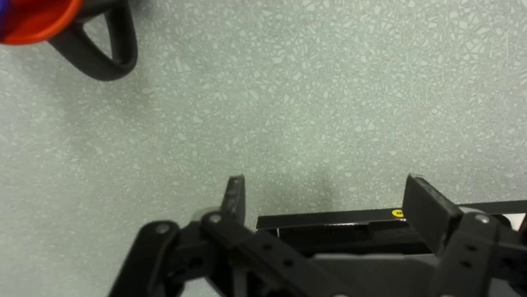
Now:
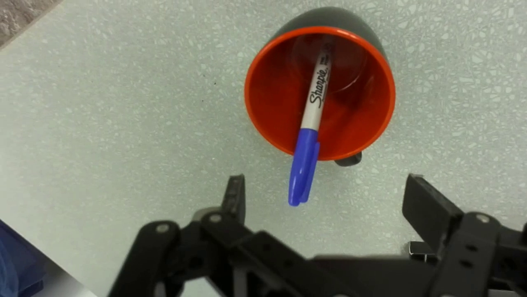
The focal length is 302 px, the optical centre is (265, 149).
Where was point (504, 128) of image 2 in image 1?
[326, 50]
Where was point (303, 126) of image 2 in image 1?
out of view
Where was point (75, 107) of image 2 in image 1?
out of view
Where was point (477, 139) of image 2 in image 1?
[301, 67]
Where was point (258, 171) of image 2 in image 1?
[50, 130]
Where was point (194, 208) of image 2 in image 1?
out of view
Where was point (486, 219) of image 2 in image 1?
on the gripper
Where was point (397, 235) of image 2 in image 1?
hidden
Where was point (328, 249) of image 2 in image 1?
hidden
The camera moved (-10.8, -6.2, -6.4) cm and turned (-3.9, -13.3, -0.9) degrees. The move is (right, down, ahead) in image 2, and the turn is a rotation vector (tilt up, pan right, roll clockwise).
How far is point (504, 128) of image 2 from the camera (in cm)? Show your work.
In image 1: (326, 50)
Lens distortion: small
Without the rotation = (326, 50) rotated by (3.9, 13.3, 0.9) degrees = (409, 19)
Disparity in y = 19 − 128 = -109 px
Pixels from centre = 19 − 149 = -130 px
Depth = (focal length × move down − pixels from centre × move ahead) / disparity = (302 × (-6.2) − (-130) × (-6.4)) / (-109) = (-1872.4 − 832) / (-109) = -2704.4 / (-109) = 24.8 cm
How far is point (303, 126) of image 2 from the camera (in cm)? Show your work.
In image 1: out of view, so can't triangulate
Depth ≈ 20.1 cm
